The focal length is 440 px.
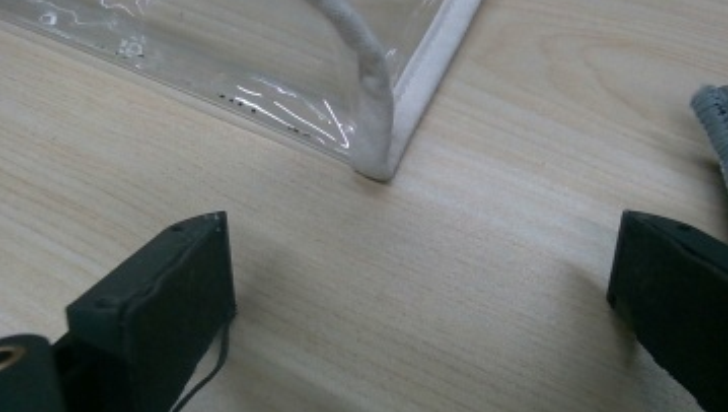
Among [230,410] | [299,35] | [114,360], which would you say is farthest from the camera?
[299,35]

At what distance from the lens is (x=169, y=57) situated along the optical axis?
143 mm

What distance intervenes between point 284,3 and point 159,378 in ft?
0.427

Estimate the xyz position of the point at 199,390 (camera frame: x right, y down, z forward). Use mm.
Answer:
(-35, 40, 96)

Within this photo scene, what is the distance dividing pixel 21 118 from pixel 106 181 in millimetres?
39

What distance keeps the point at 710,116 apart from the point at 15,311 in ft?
0.596

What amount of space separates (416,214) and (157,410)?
0.231ft

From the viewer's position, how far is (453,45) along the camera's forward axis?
0.138m

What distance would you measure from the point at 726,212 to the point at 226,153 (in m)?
0.133

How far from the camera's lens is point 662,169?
4.50 inches

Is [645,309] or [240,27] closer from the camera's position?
[645,309]

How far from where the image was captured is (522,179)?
11.5 centimetres

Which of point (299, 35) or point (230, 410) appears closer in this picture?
point (230, 410)

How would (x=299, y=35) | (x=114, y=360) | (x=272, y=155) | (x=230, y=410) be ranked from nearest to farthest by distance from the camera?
(x=114, y=360)
(x=230, y=410)
(x=272, y=155)
(x=299, y=35)

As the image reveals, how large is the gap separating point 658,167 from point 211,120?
0.125m

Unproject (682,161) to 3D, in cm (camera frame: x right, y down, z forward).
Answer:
(8.6, -1.2, 11.5)

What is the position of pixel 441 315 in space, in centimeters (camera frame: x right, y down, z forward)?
(1.8, 2.5, 10.0)

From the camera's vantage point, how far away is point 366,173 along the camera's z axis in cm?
11.8

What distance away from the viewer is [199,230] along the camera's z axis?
0.076m

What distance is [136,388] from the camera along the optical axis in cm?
5.8

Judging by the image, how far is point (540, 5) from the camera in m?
0.146

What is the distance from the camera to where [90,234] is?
0.376 feet

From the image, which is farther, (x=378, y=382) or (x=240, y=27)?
(x=240, y=27)
